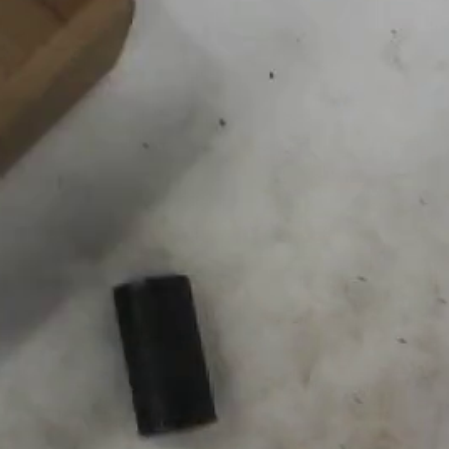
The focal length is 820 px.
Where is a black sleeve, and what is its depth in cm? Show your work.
Pixel: (163, 350)
Opposite edges: (148, 276), (179, 431)
Size in the image = √((179 - 148)² + (431 - 276)²) = 158 px
Physical size ≈ 3.8 cm
Distance = focal length × physical size / size in the image = 820 × 3.8 / 158 = 19.7 cm
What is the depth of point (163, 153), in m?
0.225
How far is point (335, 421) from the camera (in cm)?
22.2
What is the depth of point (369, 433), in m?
0.223
